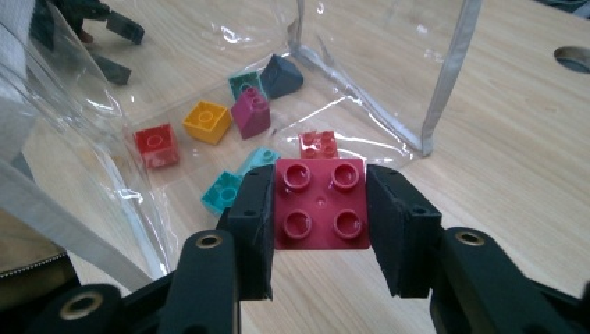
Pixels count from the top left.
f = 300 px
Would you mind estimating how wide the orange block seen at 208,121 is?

38 millimetres.

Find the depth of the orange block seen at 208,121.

280 millimetres.

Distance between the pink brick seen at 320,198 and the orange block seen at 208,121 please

206 millimetres.

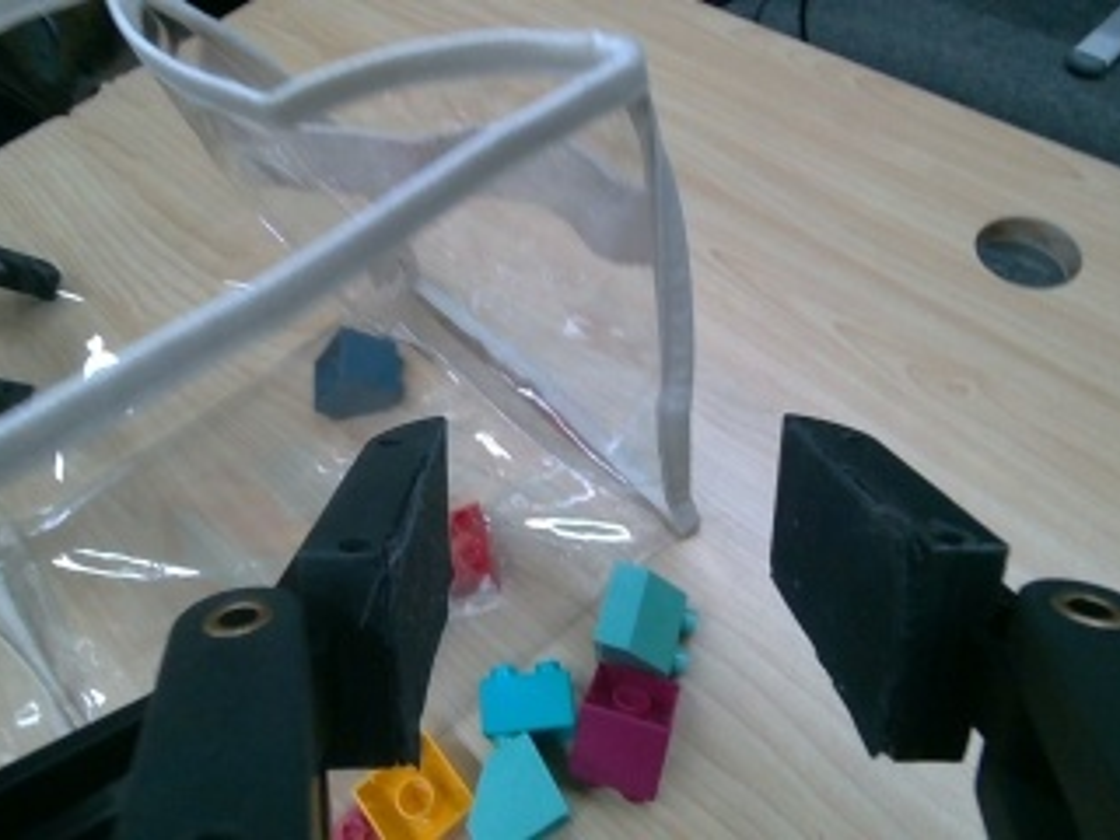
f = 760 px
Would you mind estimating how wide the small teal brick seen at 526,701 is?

19 millimetres.

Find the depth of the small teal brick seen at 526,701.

260 millimetres.

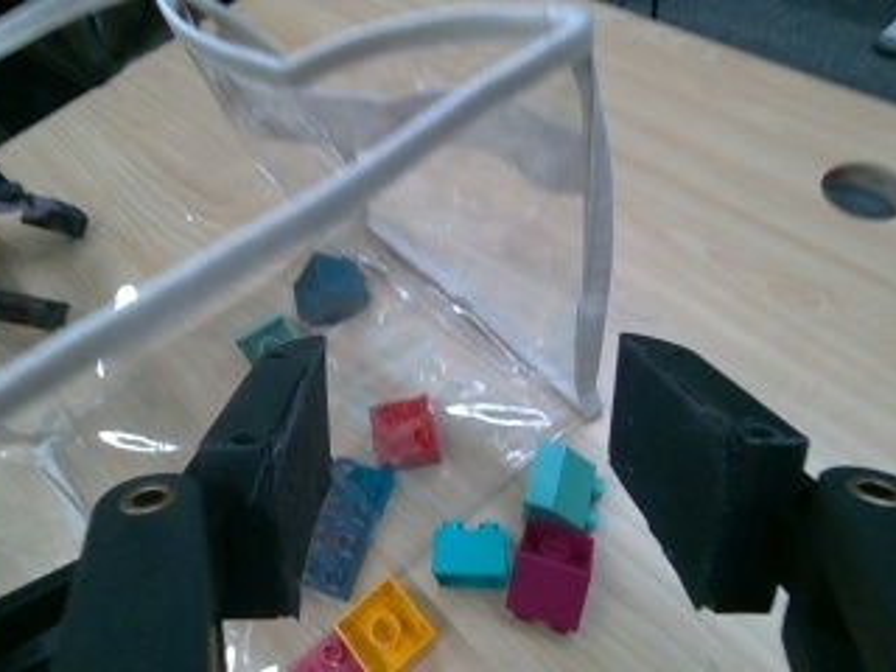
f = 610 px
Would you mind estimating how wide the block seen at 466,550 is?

31 millimetres.

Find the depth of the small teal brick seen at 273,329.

349 millimetres.

